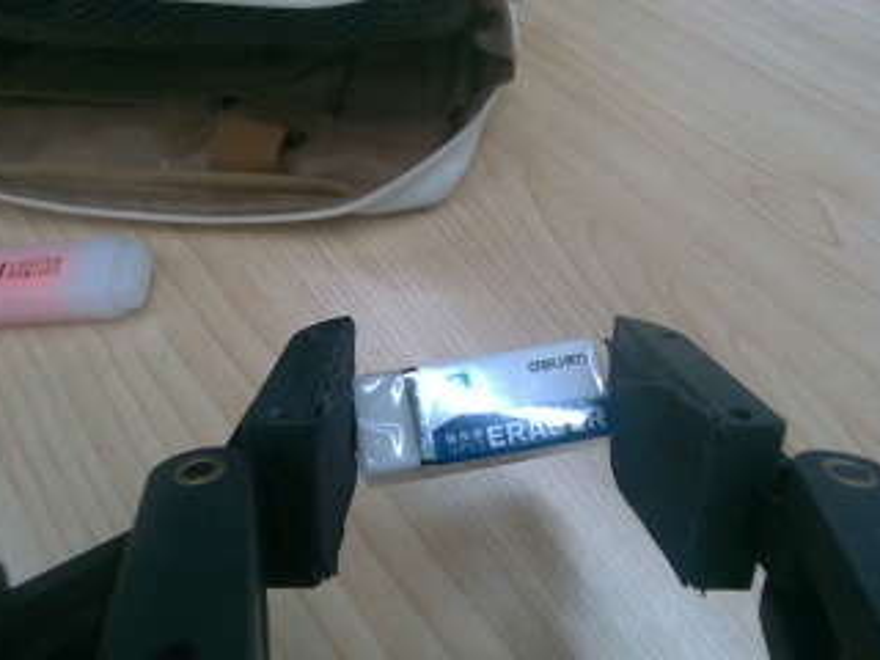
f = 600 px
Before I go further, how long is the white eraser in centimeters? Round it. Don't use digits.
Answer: four centimetres
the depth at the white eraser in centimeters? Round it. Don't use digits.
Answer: nine centimetres
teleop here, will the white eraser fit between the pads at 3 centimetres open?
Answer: yes
